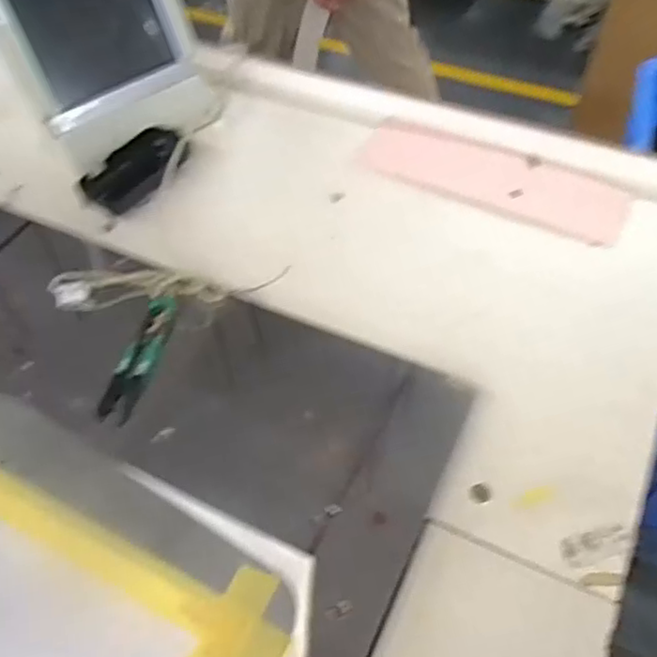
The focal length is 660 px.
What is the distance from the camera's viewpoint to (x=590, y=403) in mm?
452

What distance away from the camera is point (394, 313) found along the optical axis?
1.686 feet

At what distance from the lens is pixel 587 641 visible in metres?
0.356

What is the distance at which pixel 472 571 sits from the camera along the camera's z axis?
38.0 cm

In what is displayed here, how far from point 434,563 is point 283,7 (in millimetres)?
1256

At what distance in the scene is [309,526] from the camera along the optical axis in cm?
38.7

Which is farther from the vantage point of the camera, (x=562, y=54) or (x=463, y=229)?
(x=562, y=54)

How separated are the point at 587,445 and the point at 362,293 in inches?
7.86

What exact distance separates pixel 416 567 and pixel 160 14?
1.684 feet

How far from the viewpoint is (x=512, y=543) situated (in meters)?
0.391

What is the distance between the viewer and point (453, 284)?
1.746ft

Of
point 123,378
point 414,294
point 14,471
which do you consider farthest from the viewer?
point 414,294

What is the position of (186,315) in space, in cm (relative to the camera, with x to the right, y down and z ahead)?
(-10.4, -0.9, 48.1)

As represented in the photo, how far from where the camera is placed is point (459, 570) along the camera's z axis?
0.380 m

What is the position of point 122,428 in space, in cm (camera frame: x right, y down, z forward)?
(-13.4, 6.5, 42.7)

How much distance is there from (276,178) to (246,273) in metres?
0.127

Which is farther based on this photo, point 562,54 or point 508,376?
point 562,54

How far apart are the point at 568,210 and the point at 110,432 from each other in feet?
1.333

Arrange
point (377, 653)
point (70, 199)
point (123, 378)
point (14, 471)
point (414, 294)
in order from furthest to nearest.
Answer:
point (70, 199) > point (414, 294) > point (123, 378) > point (14, 471) > point (377, 653)

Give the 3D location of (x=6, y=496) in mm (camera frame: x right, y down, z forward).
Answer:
(-195, 102, 399)

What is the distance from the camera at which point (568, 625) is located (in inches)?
14.24

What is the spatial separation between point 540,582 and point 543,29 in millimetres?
2477

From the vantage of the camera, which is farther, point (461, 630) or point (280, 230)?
point (280, 230)
